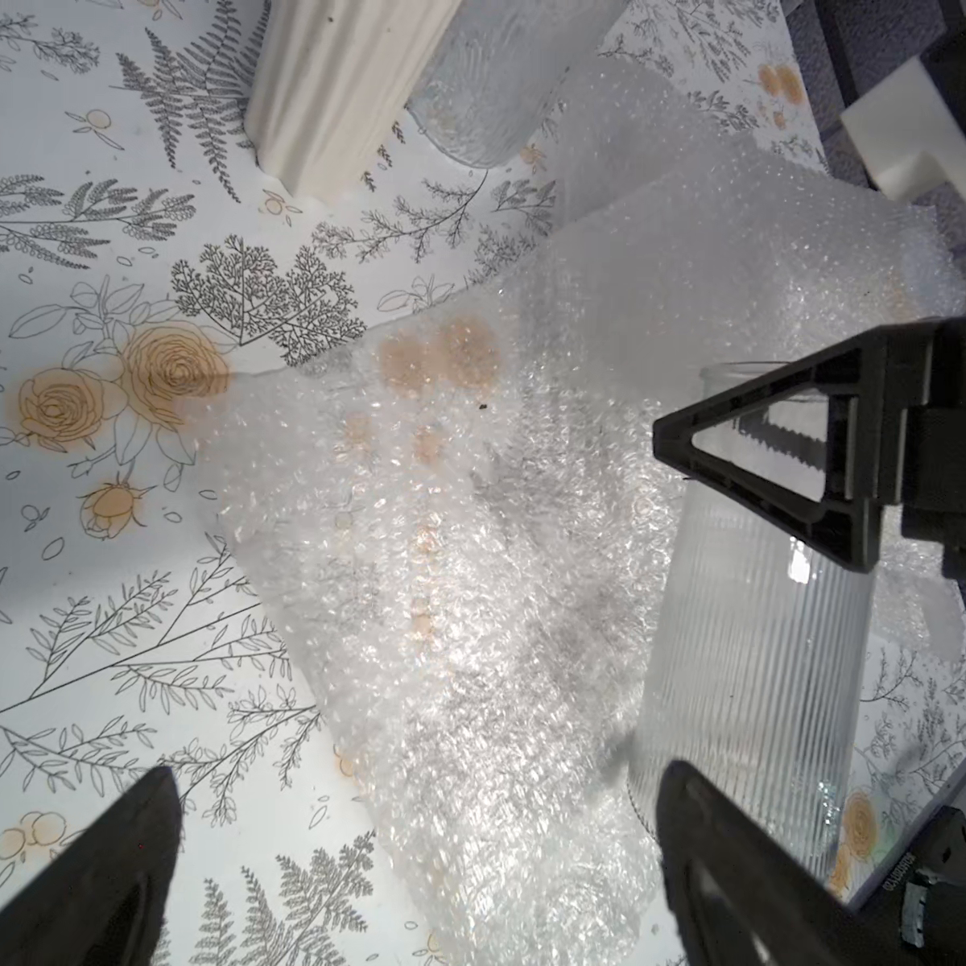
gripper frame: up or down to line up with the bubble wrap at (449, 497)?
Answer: Down.
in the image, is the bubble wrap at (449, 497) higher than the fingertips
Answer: Yes.
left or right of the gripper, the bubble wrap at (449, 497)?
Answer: Right.
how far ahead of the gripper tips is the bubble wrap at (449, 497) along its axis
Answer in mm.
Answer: 174 mm.
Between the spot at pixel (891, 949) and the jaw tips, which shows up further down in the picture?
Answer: The spot at pixel (891, 949).
